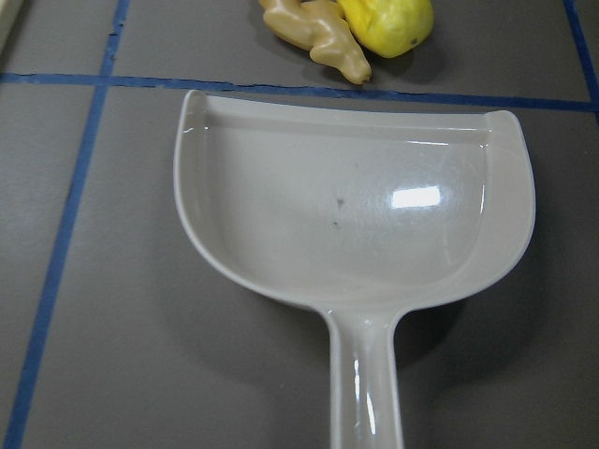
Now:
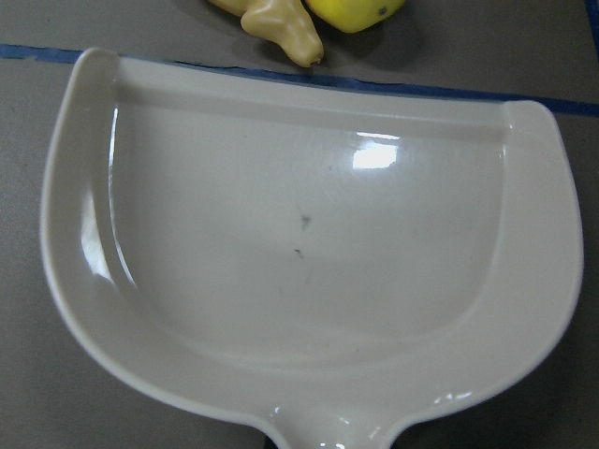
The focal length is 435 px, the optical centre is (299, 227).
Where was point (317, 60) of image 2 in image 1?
[367, 79]
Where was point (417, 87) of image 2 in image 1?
[442, 95]
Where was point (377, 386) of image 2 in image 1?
[426, 299]
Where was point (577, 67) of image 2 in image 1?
[565, 74]
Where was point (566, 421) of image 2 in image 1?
[566, 329]
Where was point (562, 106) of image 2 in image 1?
[553, 104]
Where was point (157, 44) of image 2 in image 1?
[248, 72]
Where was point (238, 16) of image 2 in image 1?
[307, 50]
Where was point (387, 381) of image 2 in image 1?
[433, 296]
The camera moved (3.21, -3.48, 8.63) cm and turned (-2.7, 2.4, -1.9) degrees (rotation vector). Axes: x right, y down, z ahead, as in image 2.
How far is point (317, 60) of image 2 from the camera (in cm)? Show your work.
Match in image 1: (367, 79)
Lens distortion: small
Without the rotation = (367, 79) rotated by (2.7, -2.4, 1.9) degrees = (355, 59)
Disparity in x = 355 − 317 = 38 px
Pixels from centre = 355 − 299 = 56 px
Depth = (focal length × move right − pixels from centre × move ahead) ÷ disparity = (435 × 3.21 − 56 × 8.63) ÷ 38 = (1396.35 − 483.28) ÷ 38 = 913.07 ÷ 38 = 24.0 cm
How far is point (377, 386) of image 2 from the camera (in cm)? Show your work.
Match in image 1: (426, 299)
Lens distortion: small
Without the rotation = (426, 299) rotated by (2.7, -2.4, 1.9) degrees = (404, 281)
Disparity in y = 281 − 386 = -105 px
Pixels from centre = 281 − 227 = 54 px
Depth = (focal length × move down − pixels from centre × move ahead) ÷ disparity = (435 × (-3.48) − 54 × 8.63) ÷ (-105) = (-1513.8 − 466.02) ÷ (-105) = -1979.82 ÷ (-105) = 18.9 cm
